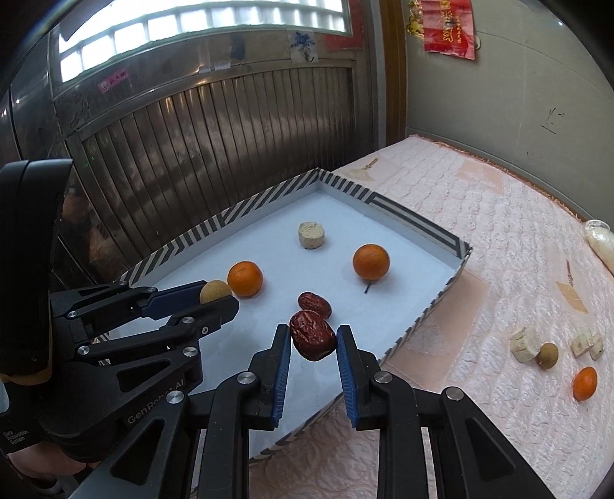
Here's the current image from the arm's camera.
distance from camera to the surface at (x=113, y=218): 10.4 in
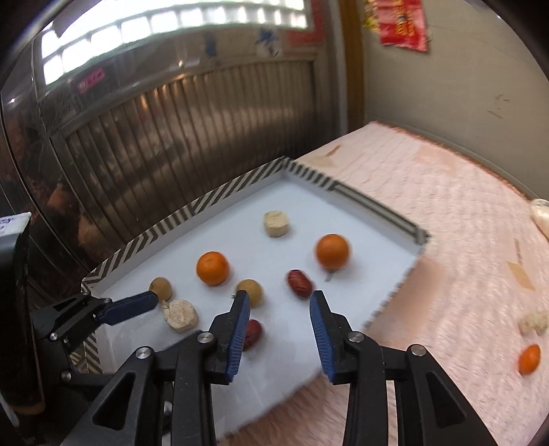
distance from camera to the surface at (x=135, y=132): 10.1 in
